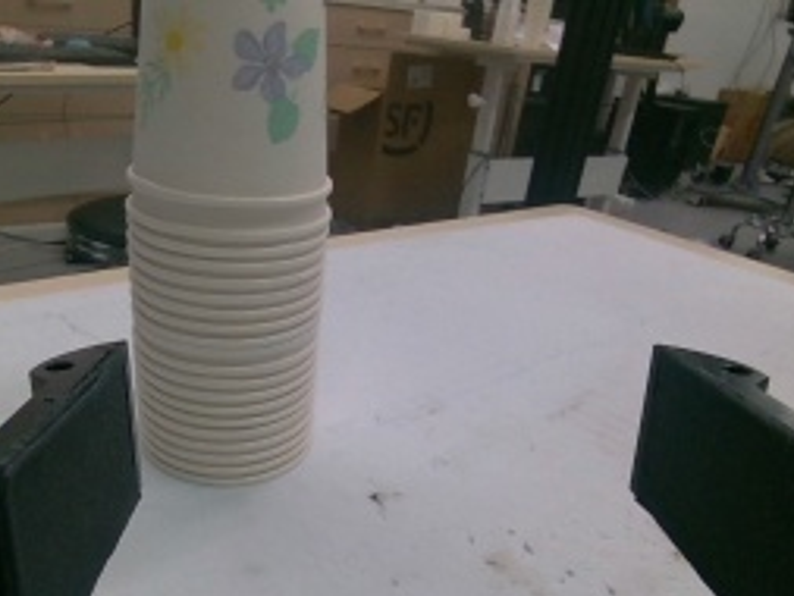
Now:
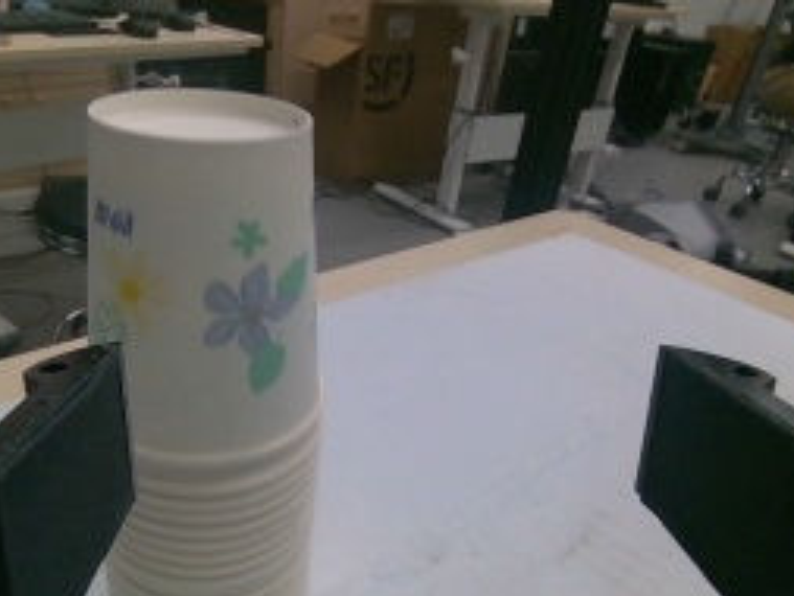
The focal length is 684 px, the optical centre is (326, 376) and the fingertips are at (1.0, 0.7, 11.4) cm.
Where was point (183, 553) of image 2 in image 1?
[205, 307]
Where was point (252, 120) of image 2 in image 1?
out of view
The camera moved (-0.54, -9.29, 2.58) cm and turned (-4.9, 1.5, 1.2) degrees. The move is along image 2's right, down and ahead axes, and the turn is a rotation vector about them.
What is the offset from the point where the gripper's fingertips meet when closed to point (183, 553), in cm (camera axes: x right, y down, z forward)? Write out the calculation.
In image 1: (205, 307)
Lens distortion: small
With the camera's turn undone = (205, 307) rotated by (4.9, -1.5, -1.2) degrees = (183, 250)
Parallax in y = 250 - 553 = -303 px
Pixels from centre = 250 - 376 = -126 px
Depth = (focal length × move down - pixels from centre × move ahead) / parallax = (684 × (-9.29) - (-126) × 2.58) / (-303) = (-6354.36 - (-325.08)) / (-303) = -6029.28 / (-303) = 19.9 cm
Right of the camera = (x - centre x) × depth / focal length = (183 - 326) × 19.9 / 684 = -4.2 cm
Down from the camera = (y - centre y) × depth / focal length = (553 - 376) × 19.9 / 684 = 5.1 cm
Offset = (right, down, depth) - fingertips = (-4.2, 5.1, 19.9) - (1.0, 0.7, 11.4) = (-5.2, 4.4, 8.5) cm
Is that point where the fingertips would close? no
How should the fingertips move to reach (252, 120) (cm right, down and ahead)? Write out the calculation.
In image 1: out of view, so can't triangulate
Estimated depth ≈ 16.0 cm
Right of the camera = (x - centre x) × depth / focal length = (252 - 326) × 16.0 / 684 = -1.7 cm
Down from the camera = (y - centre y) × depth / focal length = (120 - 376) × 16.0 / 684 = -6.0 cm
Offset = (right, down, depth) - fingertips = (-1.7, -6.0, 16.0) - (1.0, 0.7, 11.4) = (-2.7, -6.7, 4.6) cm
Is that point where the fingertips would close? no
